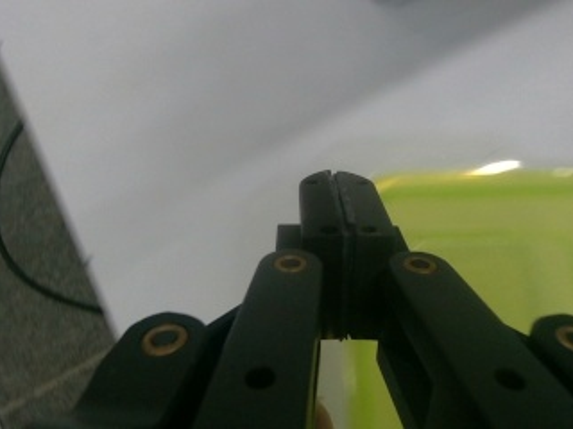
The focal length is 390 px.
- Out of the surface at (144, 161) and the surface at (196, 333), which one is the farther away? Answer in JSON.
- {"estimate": "surface at (144, 161)"}
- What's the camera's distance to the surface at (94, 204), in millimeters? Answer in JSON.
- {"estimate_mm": 187}
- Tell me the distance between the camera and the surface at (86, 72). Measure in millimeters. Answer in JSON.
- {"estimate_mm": 200}
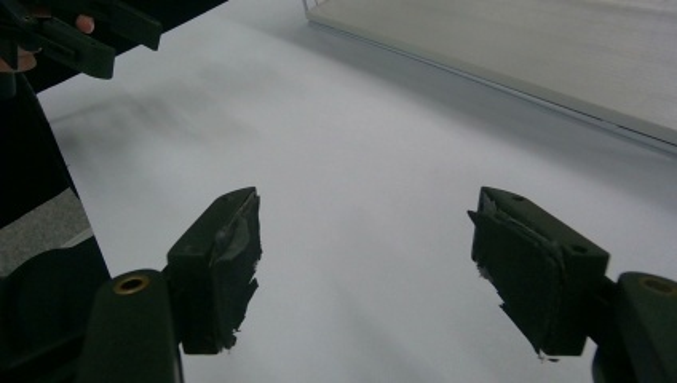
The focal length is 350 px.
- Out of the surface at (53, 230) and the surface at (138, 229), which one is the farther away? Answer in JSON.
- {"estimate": "surface at (53, 230)"}
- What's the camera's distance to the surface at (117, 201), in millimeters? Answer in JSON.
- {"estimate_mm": 286}
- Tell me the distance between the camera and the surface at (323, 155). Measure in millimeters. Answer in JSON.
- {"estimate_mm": 274}
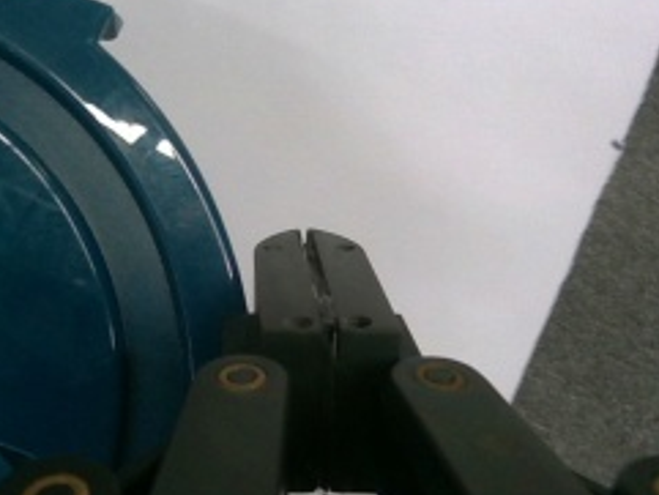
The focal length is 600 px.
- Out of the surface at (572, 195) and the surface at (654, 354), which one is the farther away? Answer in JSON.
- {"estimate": "surface at (654, 354)"}
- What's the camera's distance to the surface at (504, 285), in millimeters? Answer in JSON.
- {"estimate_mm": 186}
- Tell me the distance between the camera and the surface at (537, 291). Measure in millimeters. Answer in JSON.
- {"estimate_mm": 187}
